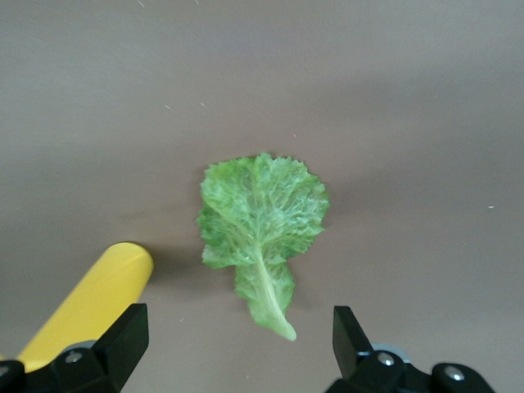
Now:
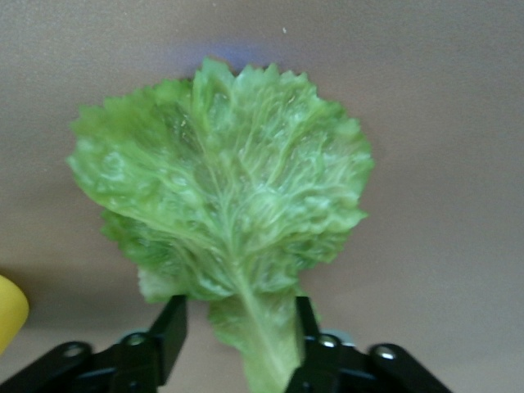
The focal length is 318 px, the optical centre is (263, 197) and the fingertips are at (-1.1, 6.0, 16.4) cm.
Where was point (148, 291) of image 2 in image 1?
[206, 260]
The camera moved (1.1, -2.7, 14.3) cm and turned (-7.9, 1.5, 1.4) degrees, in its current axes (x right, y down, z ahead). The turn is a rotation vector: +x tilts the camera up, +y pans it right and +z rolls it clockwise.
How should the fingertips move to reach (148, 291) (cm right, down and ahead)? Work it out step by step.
In image 1: (206, 260)
Lens distortion: small
With the camera's turn undone = (206, 260) rotated by (7.9, -1.5, -1.4) degrees = (199, 217)
Shift in y = 217 − 291 = -74 px
Pixels from centre = 217 − 197 = 20 px
Depth = (focal length × move down − pixels from centre × move ahead) / shift = (318 × (-2.7) − 20 × 14.3) / (-74) = (-858.6 − 286) / (-74) = -1144.6 / (-74) = 15.5 cm
Right of the camera = (x − centre x) × depth / focal length = (148 − 263) × 15.5 / 318 = -5.6 cm
Down from the camera = (y − centre y) × depth / focal length = (291 − 197) × 15.5 / 318 = 4.6 cm
From the fingertips = (right, down, depth) − fingertips = (-5.6, 4.6, 15.5) − (-1.1, 6.0, 16.4) = (-4.5, -1.4, -0.9) cm
Between the fingers? maybe
